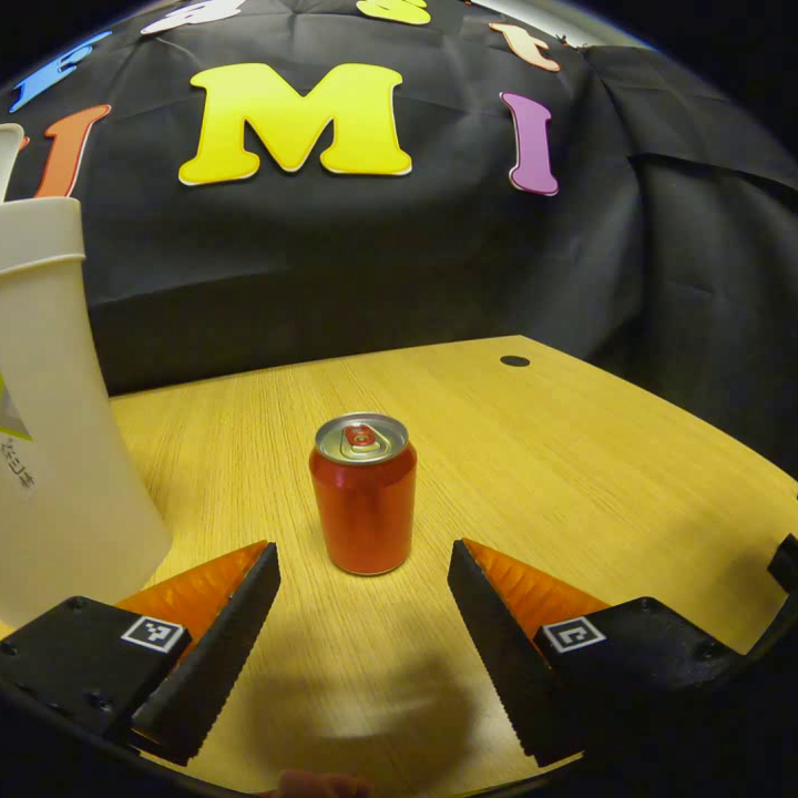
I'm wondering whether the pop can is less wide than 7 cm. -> Yep
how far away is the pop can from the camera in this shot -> 17.2 cm
